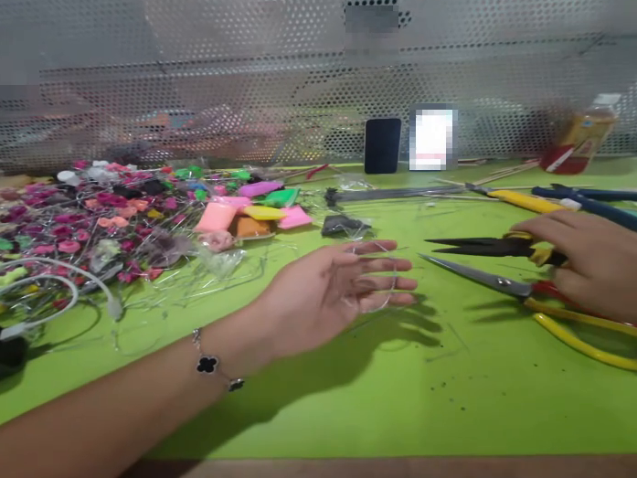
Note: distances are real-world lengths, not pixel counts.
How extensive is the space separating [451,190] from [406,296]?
14.77 inches

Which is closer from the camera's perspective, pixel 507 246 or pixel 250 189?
pixel 507 246

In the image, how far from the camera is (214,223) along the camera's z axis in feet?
1.449

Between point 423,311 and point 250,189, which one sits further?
point 250,189

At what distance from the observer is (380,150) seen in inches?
22.33

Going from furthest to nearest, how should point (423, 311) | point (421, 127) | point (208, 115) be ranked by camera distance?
1. point (208, 115)
2. point (421, 127)
3. point (423, 311)

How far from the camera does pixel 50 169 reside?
25.70 inches

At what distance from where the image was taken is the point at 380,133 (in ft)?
1.799

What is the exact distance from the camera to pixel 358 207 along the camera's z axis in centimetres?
50.2

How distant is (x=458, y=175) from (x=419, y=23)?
0.756 meters

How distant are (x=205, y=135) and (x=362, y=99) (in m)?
0.509

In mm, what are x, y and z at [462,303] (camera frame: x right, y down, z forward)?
(157, 92, 331)

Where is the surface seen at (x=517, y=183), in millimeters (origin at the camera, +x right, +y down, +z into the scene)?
(373, -141, 535)

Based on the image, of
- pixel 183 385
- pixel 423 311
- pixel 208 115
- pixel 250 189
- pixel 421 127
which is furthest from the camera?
pixel 208 115

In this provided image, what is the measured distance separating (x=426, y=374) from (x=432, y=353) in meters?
0.025

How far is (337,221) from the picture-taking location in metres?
0.424

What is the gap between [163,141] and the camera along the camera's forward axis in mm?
714

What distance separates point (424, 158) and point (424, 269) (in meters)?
0.357

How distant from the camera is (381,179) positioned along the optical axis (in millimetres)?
584

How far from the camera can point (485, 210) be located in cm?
47.7

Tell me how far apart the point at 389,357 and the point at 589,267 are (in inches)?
7.69

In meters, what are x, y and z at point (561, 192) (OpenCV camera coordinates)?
(0.416, -0.107, 0.490)
